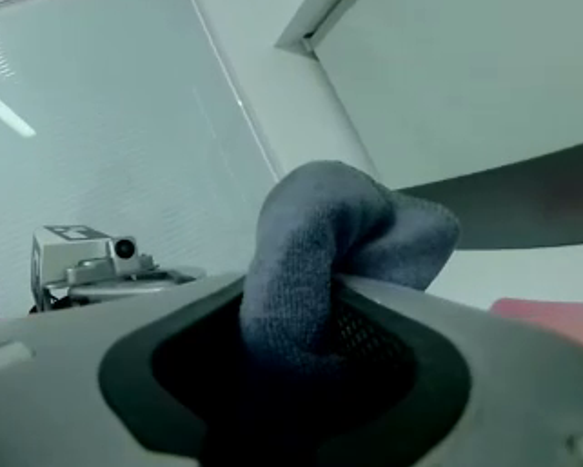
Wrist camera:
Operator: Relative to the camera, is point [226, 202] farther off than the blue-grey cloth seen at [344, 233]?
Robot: yes
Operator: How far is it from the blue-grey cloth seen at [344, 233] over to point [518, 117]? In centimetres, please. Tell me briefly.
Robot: Estimated: 81.3 centimetres.
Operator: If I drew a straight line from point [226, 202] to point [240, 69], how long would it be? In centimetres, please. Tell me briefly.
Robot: Roughly 55.9 centimetres.
